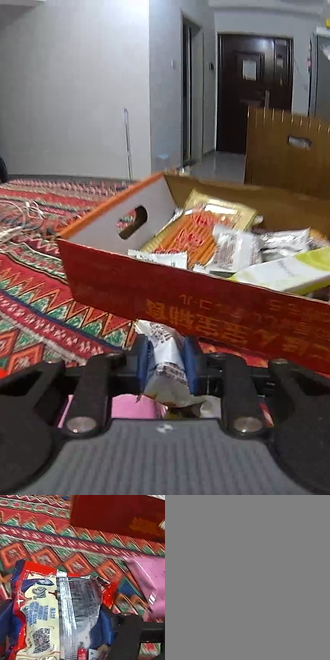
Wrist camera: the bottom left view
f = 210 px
<question>Which is the more distant of the red-and-silver packet at (56,613) and the pink packet at (164,588)?</question>
<answer>the pink packet</answer>
<question>What's the camera depth reading for point (148,539)?</question>
<answer>~31.4 cm</answer>
<question>How far does the camera sit from point (119,561)?</question>
<answer>~25.6 cm</answer>
<question>Please identify which of point (124,524) and point (148,567) is nearest the camera.</question>
<answer>point (148,567)</answer>
<question>How far away does point (62,537) sit from the point where this was shot?</question>
<answer>~26.7 cm</answer>
<question>From the camera, how far is point (18,525)?</question>
<answer>~26.0 cm</answer>
<question>depth from camera for point (47,534)</question>
<answer>~26.3 cm</answer>
